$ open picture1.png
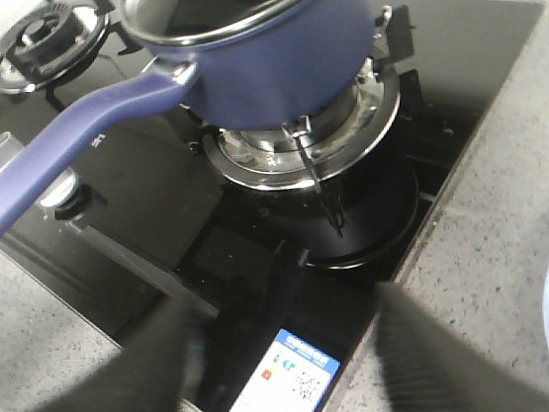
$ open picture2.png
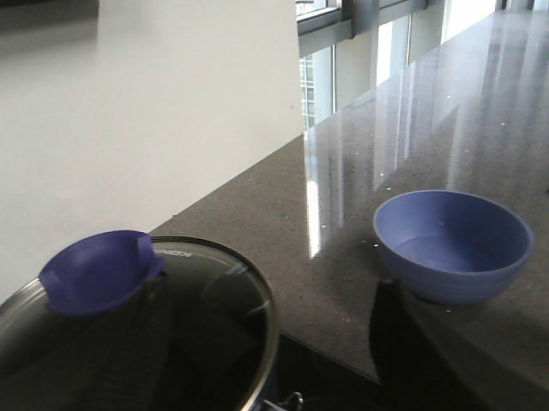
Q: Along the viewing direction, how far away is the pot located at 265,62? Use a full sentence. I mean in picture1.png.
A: Measured from the camera, the pot located at 265,62 is 28.3 centimetres away.
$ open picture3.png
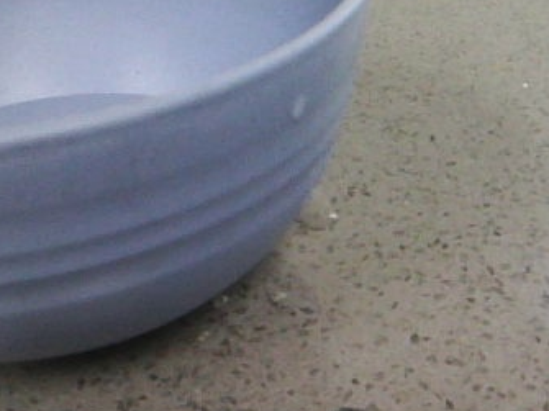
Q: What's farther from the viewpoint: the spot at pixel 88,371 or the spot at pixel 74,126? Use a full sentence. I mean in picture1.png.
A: Ranking the spot at pixel 88,371 and the spot at pixel 74,126 by depth, the farther comes out as the spot at pixel 88,371.
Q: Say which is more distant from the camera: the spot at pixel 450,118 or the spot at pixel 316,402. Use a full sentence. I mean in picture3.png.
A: Of the two, the spot at pixel 450,118 and the spot at pixel 316,402, the farther is the spot at pixel 450,118.
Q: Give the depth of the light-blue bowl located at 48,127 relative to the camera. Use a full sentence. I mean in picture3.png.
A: The light-blue bowl located at 48,127 appears at a camera distance of 11.2 centimetres.
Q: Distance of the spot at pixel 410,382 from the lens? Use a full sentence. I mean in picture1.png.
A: Seen from the camera, the spot at pixel 410,382 lies at a depth of 9.2 centimetres.
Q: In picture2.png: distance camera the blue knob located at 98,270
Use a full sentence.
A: The distance between the camera and the blue knob located at 98,270 comes out to 23.5 centimetres.
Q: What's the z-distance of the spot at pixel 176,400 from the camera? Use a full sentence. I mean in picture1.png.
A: The spot at pixel 176,400 appears at a camera distance of 9.8 centimetres.
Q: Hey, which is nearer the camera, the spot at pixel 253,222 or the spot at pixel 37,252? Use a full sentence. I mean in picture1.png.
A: From the camera's viewpoint, the closer of the spot at pixel 253,222 and the spot at pixel 37,252 is the spot at pixel 253,222.
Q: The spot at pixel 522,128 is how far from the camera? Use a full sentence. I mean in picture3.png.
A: Seen from the camera, the spot at pixel 522,128 lies at a depth of 25.9 centimetres.
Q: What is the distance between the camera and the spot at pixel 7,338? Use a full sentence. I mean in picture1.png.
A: The z-distance from the camera to the spot at pixel 7,338 is 39.9 centimetres.
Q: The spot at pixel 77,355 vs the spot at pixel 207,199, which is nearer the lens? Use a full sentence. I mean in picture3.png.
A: Out of the spot at pixel 77,355 and the spot at pixel 207,199, closest to the camera is the spot at pixel 207,199.
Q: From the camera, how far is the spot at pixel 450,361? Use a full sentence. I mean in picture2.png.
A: The spot at pixel 450,361 is at a depth of 7.5 centimetres.
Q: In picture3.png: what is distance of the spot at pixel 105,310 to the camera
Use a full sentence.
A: From the lens, the spot at pixel 105,310 is about 14.5 centimetres away.
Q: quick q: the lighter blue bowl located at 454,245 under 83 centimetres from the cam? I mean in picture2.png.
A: Yes.
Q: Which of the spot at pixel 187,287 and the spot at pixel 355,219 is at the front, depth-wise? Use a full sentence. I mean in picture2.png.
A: Measured from the camera, the closer of the spot at pixel 187,287 and the spot at pixel 355,219 is the spot at pixel 187,287.
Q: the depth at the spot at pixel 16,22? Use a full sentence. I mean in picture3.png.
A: The z-distance from the camera to the spot at pixel 16,22 is 24.2 centimetres.
